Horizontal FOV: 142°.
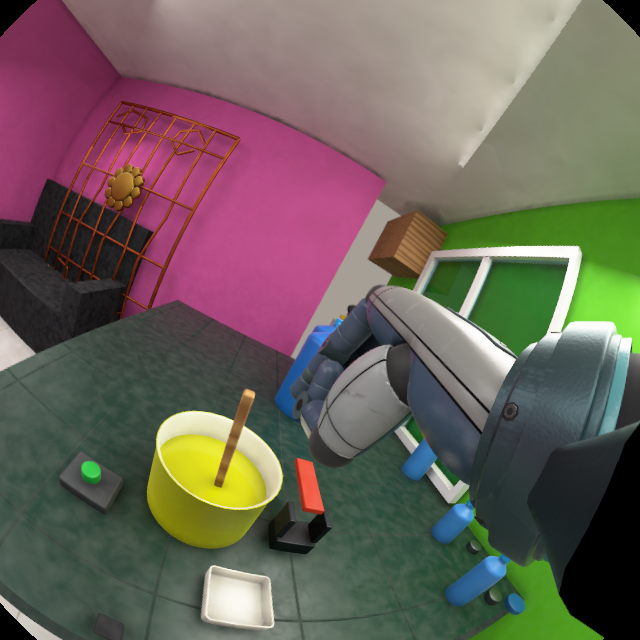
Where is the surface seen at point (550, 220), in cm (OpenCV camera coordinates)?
(136.9, -59.1, 101.0)

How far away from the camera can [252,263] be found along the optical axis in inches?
77.43

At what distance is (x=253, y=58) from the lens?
1.02m

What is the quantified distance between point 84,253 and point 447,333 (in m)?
2.69

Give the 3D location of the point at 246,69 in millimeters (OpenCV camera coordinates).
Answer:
(-522, -1778, 1153)

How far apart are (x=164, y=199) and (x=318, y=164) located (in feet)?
4.39

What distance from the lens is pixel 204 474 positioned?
1.425ft

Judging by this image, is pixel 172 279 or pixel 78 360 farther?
pixel 172 279

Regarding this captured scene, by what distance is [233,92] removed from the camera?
1489 millimetres

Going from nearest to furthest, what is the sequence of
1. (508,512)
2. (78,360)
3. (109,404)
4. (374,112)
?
1. (508,512)
2. (109,404)
3. (78,360)
4. (374,112)

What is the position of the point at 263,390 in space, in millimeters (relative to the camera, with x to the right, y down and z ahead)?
(-285, 355, 1243)

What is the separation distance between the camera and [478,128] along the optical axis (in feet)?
2.98

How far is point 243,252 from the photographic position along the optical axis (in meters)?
1.94

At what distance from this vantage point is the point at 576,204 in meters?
0.82

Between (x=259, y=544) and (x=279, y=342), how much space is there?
1.75 metres

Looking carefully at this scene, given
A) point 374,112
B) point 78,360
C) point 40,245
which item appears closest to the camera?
point 78,360

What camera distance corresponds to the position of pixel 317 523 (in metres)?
0.47

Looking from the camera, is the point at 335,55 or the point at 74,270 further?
the point at 74,270

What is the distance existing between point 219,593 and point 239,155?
2455mm

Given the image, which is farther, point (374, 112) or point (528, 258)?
point (374, 112)

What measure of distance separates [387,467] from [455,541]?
19.61 inches

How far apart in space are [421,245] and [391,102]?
1.26m

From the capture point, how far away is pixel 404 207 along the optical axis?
7.726 ft
